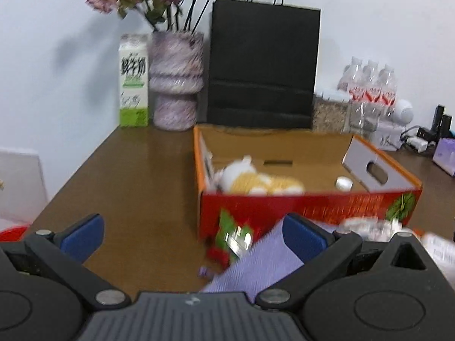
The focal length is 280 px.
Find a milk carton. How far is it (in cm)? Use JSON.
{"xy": [134, 80], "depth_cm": 67.5}
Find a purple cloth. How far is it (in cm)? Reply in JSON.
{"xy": [260, 264], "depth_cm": 22.8}
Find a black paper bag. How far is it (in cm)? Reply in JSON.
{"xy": [264, 67], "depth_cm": 62.9}
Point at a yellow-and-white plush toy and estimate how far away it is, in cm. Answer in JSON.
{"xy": [256, 180], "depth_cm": 34.9}
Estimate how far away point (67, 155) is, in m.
0.88
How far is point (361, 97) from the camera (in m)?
0.68
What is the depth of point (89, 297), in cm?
5.8
